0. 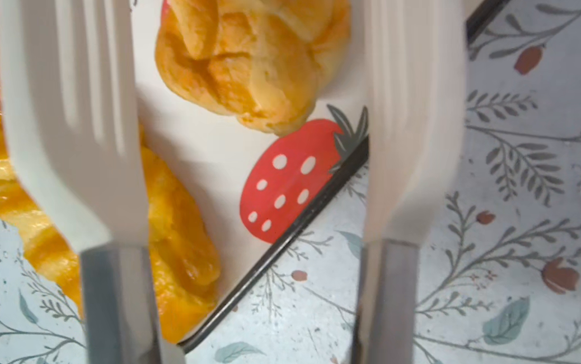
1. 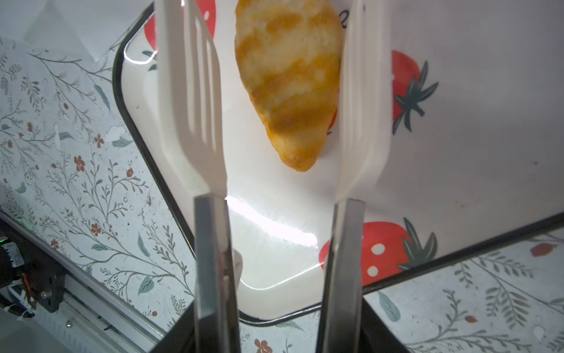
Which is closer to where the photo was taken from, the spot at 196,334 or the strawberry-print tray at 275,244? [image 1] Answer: The spot at 196,334.
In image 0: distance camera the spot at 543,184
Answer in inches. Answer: 6.2 inches.
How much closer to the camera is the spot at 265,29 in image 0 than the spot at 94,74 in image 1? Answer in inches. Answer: 2.9 inches.
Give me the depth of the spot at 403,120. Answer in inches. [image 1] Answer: 5.2 inches.
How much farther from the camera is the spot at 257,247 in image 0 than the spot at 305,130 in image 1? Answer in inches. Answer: 2.9 inches.
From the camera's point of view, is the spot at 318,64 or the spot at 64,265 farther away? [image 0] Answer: The spot at 64,265.
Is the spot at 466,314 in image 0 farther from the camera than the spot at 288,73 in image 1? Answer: Yes.
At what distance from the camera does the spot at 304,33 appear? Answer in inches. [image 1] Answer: 4.1 inches.
